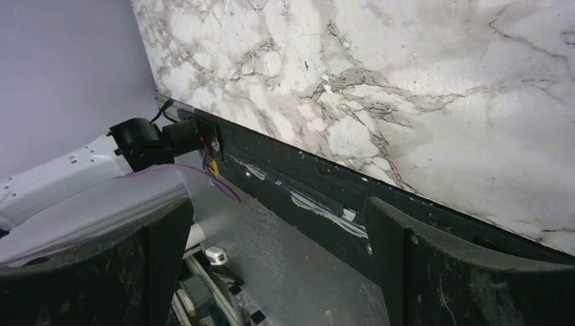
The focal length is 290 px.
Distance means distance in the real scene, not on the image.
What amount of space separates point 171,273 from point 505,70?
0.193m

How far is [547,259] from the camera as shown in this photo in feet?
0.565

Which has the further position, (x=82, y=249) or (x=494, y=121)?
(x=494, y=121)

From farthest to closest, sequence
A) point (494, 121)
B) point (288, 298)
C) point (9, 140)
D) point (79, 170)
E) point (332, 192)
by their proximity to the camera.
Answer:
point (9, 140), point (288, 298), point (79, 170), point (332, 192), point (494, 121)

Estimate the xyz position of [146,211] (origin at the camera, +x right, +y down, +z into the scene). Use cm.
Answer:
(-41.6, 13.5, 85.2)

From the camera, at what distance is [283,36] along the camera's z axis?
11.37 inches

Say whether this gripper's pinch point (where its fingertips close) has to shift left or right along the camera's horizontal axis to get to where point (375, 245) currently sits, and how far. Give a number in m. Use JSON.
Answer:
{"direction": "right", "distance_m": 0.046}

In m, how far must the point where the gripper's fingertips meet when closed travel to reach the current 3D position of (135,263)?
0.072

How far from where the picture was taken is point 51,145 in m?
0.680

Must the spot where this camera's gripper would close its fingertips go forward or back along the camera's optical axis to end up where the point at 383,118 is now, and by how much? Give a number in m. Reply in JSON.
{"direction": "forward", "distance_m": 0.081}

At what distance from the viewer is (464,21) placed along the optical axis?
0.534 feet

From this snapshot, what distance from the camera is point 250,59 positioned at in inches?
13.79

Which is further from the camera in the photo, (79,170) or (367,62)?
(79,170)

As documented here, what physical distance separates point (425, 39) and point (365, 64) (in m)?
0.050

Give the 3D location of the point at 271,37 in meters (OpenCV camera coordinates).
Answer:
(-0.019, -0.132, 0.304)

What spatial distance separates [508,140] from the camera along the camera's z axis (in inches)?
6.55

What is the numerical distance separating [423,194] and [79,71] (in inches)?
30.47

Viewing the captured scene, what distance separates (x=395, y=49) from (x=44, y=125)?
781mm

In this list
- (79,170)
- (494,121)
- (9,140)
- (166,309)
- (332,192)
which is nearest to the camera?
(166,309)

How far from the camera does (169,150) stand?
0.520 m

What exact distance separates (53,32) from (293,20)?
639 millimetres

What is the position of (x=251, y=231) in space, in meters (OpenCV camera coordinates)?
(-0.074, 0.129, 0.568)

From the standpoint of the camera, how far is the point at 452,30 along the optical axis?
6.64 inches

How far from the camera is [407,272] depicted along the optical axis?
0.319ft

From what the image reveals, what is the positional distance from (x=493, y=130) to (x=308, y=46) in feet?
0.544

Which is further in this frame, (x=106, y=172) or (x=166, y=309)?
(x=106, y=172)

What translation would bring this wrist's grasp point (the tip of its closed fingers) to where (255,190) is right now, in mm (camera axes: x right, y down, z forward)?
(-47, 22, 324)
